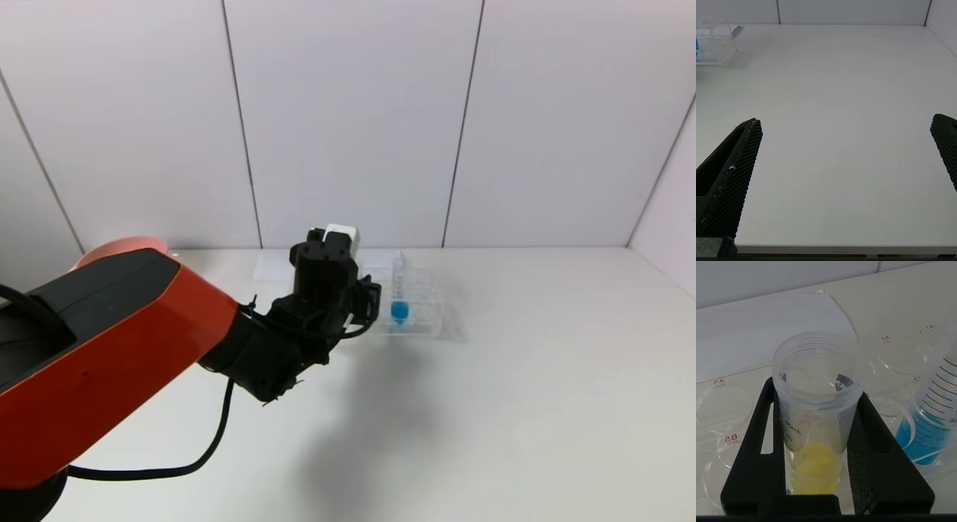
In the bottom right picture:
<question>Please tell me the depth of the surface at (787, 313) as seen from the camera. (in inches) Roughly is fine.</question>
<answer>~11in.</answer>
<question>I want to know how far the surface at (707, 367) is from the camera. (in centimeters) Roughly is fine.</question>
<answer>~22cm.</answer>
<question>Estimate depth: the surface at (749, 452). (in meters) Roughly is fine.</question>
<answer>~0.08m.</answer>
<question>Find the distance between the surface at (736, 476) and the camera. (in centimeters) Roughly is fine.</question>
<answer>~7cm.</answer>
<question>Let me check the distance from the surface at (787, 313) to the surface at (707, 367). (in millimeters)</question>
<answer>~115mm.</answer>
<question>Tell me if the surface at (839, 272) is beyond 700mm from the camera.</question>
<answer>Nope.</answer>
